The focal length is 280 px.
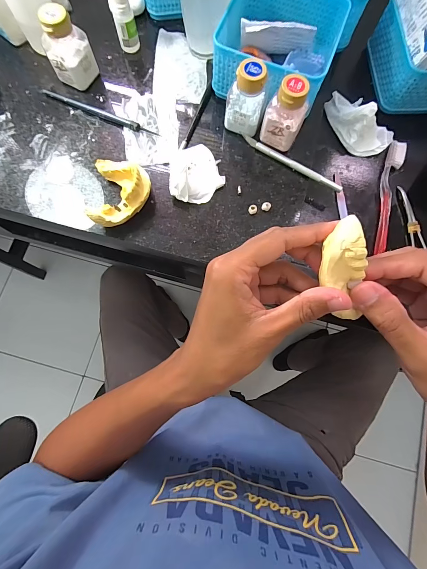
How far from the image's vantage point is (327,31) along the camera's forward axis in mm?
359

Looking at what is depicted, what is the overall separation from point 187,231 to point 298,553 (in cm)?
29.6

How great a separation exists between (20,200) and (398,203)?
18.10 inches

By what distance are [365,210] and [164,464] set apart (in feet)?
1.260

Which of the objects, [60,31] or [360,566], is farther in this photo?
[60,31]

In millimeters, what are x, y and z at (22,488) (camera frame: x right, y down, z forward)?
(-167, 179, 248)

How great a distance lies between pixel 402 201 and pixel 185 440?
1.327 feet

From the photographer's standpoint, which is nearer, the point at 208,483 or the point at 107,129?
the point at 208,483

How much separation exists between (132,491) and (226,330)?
18.9 centimetres

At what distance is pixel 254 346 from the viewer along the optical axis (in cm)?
18.7

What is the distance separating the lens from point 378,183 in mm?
366

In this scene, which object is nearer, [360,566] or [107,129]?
[360,566]

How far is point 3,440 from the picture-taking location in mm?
399

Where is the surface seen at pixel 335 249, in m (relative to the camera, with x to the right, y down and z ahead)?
(0.074, -0.022, 0.173)

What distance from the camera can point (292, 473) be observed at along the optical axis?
0.318 m

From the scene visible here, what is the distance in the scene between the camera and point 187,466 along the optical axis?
1.013 feet

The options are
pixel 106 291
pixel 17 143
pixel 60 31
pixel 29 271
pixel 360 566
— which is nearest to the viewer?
pixel 360 566

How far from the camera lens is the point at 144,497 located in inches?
9.90

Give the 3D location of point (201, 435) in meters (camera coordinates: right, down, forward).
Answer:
(-0.016, 0.193, 0.361)

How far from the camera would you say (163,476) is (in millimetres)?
290

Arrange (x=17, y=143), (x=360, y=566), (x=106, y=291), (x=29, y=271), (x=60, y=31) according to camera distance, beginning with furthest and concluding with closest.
(x=29, y=271), (x=106, y=291), (x=17, y=143), (x=60, y=31), (x=360, y=566)

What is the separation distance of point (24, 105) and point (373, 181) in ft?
1.486

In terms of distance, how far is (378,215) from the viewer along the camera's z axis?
357 mm
